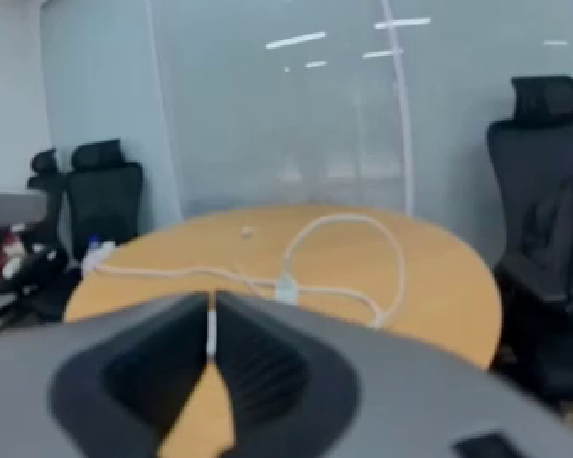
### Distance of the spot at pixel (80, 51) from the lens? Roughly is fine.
The spot at pixel (80, 51) sits about 96 centimeters away.

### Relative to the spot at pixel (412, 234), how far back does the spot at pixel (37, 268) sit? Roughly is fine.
About 33 centimeters further away.

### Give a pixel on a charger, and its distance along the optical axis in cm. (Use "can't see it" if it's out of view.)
(287, 290), 38 centimeters

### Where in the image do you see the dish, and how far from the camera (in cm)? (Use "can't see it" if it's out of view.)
can't see it

